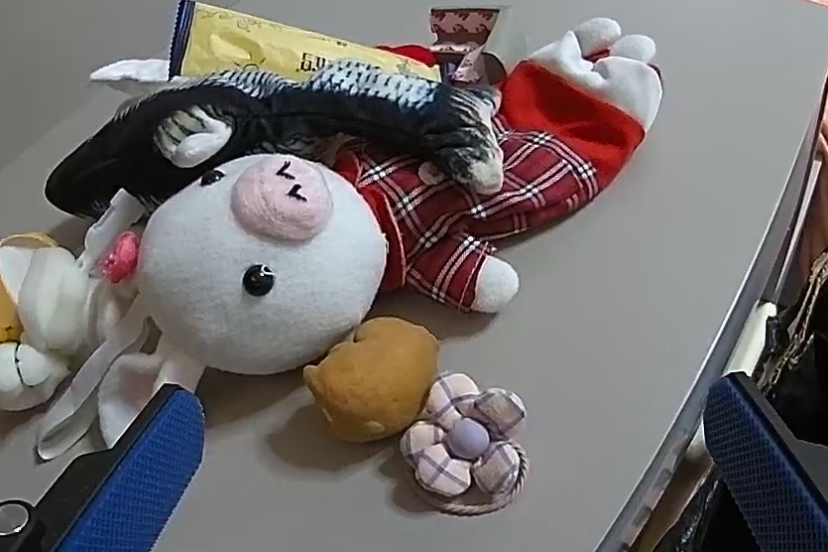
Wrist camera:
Which side of centre, left or right, is the only one the white plush rabbit at (x=265, y=282) is absent from?
A) right
B) left
=> A)
If this photo were mirrored left-to-right, would the checked fabric flower at (x=465, y=441) then appear to the right of the white plush rabbit at (x=265, y=282)?
A) no
B) yes
=> A)
In image coordinates where y increases downward, which object has the bigger y value: the white plush rabbit at (x=265, y=282) or the brown plush at (x=374, y=376)?
A) the brown plush
B) the white plush rabbit
=> A)
